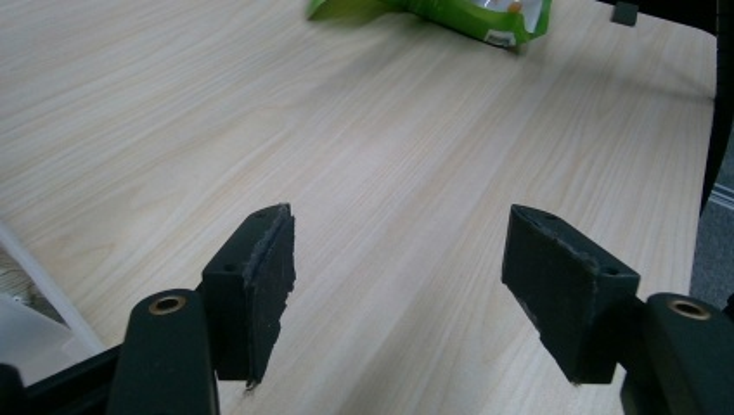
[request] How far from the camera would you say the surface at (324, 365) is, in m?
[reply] 0.150 meters, roughly.
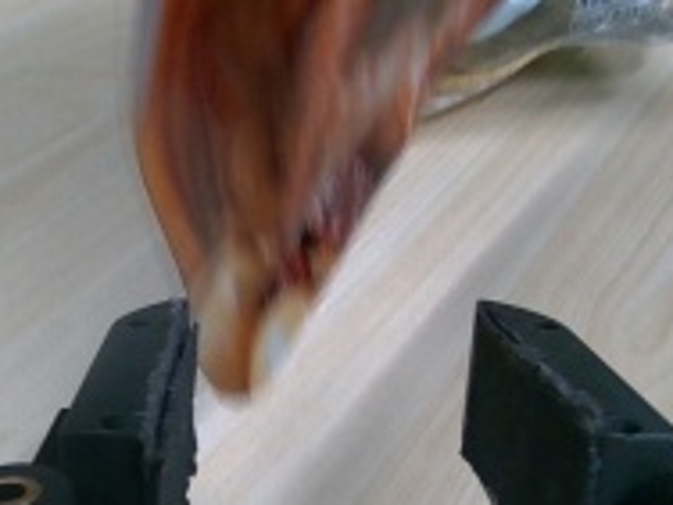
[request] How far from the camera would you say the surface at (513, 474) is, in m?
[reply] 0.089 meters, roughly.
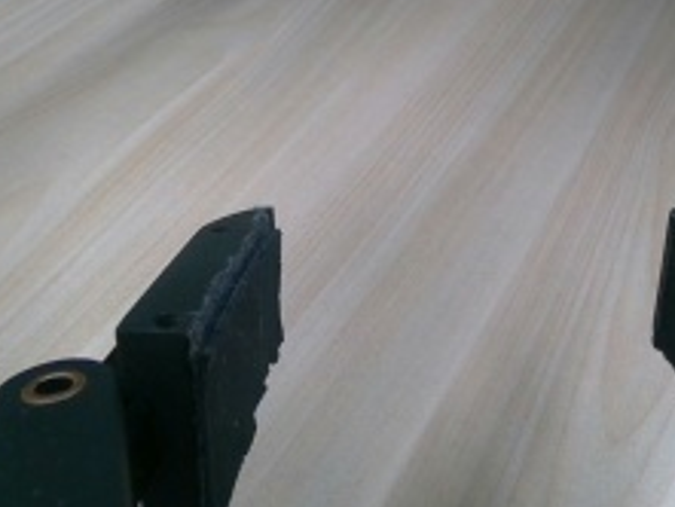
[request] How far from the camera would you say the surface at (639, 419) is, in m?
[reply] 0.150 meters, roughly.
